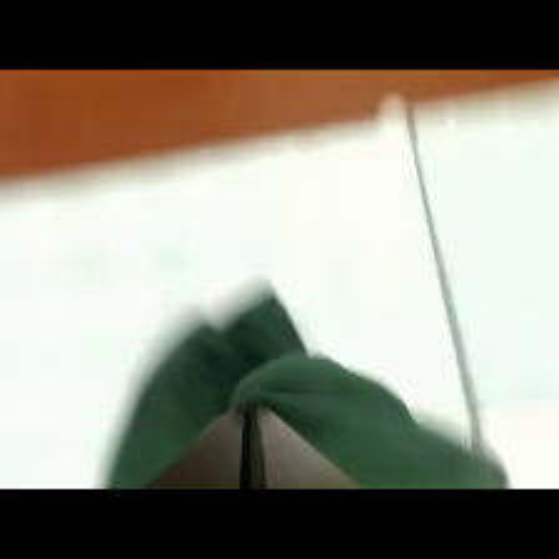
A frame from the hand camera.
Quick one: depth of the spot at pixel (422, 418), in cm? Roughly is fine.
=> It's 53 centimetres away.
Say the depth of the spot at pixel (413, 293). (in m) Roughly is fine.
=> Close to 0.56 metres.
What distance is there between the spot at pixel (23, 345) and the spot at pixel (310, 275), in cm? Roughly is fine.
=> roughly 29 centimetres
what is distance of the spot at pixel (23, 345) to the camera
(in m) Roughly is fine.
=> That's 0.55 metres.
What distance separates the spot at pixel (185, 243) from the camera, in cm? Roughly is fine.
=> 58 centimetres, roughly.
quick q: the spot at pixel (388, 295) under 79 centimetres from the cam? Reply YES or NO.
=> YES
